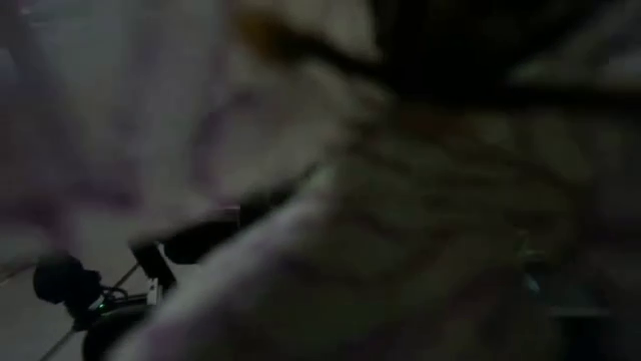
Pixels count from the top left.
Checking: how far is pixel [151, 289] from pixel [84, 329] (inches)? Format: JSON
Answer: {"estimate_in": 10.1}
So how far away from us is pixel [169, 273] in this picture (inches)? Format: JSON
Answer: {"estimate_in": 24.9}
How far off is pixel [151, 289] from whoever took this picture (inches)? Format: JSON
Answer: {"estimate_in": 24.5}
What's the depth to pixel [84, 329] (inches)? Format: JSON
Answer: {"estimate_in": 28.4}
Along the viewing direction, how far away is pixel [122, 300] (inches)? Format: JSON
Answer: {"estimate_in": 29.3}
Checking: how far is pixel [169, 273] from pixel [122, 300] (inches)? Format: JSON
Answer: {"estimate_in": 8.6}
